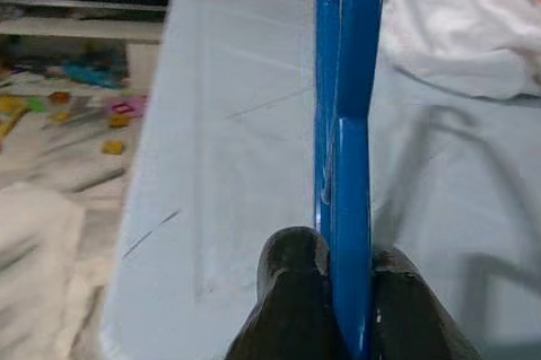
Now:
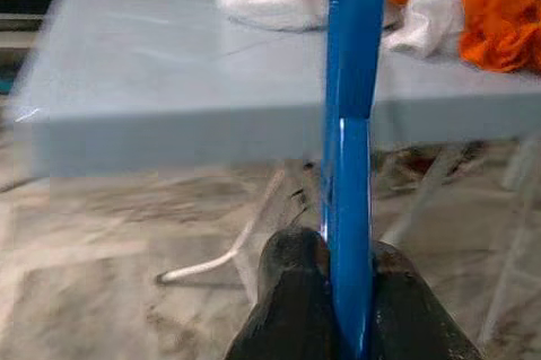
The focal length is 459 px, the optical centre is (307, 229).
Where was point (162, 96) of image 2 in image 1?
hidden
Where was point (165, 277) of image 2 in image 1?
hidden
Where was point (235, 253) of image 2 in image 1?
hidden
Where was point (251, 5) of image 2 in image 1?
[437, 58]
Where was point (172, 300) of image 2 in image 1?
hidden
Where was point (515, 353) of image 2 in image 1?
out of view
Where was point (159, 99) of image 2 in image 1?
hidden
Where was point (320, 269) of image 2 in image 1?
on the gripper
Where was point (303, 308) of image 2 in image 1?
on the gripper
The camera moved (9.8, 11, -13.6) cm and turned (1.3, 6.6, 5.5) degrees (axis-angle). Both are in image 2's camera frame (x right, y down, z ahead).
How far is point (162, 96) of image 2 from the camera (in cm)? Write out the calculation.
Match in image 1: hidden, so can't triangulate
Estimated depth ≈ 29.3 cm
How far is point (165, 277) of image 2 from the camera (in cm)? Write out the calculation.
Match in image 1: hidden, so can't triangulate
Estimated depth ≈ 118.9 cm
